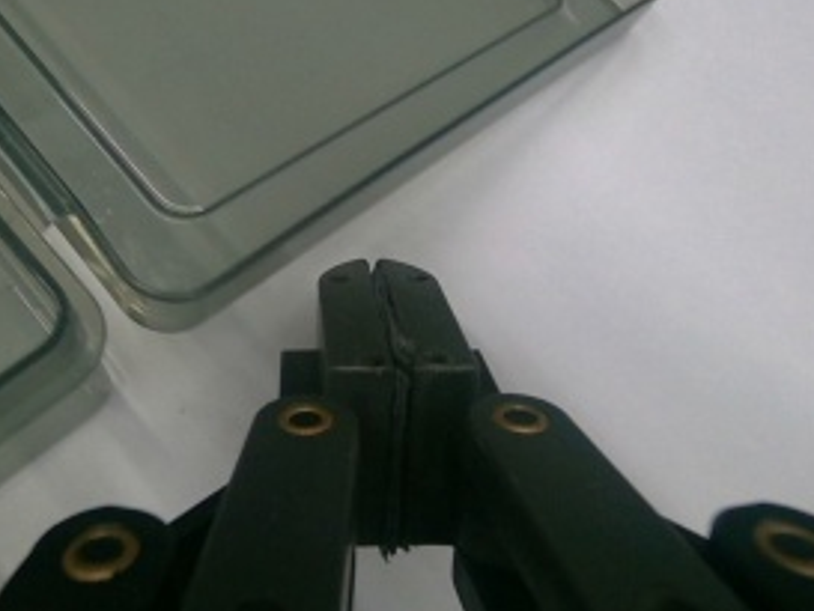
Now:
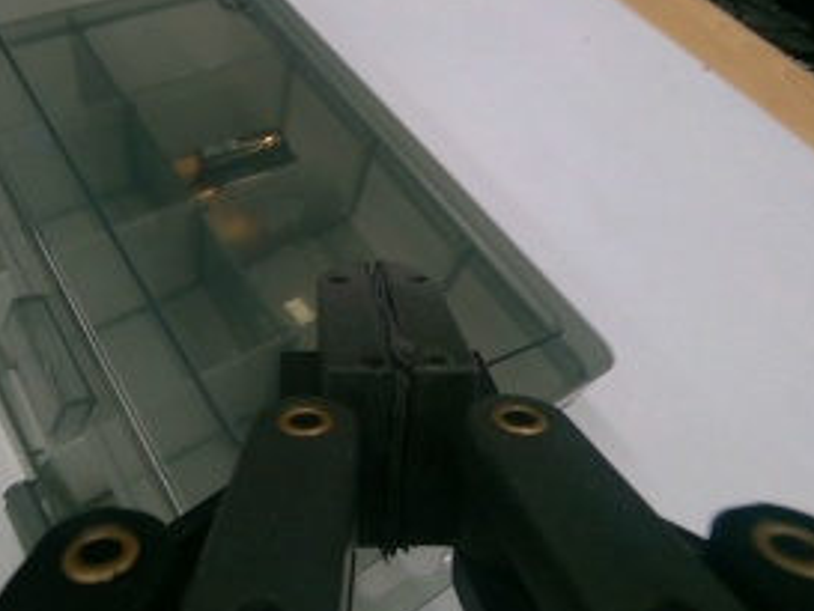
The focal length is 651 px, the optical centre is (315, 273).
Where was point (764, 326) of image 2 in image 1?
[626, 128]
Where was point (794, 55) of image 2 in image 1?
out of view
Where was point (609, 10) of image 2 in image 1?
out of view
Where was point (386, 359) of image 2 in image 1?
on the gripper
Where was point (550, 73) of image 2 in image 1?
out of view
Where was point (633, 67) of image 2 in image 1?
out of view
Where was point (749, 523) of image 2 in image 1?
on the gripper
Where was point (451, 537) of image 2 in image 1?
on the gripper
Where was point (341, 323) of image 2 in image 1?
on the gripper
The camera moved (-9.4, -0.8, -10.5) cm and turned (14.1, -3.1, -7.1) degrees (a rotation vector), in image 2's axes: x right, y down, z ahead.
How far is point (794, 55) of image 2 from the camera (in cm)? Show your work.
Match in image 1: out of view, so can't triangulate
Depth by eye ≈ 156.7 cm
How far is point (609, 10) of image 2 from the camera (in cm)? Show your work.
Match in image 1: out of view, so can't triangulate
Depth by eye ≈ 35.0 cm
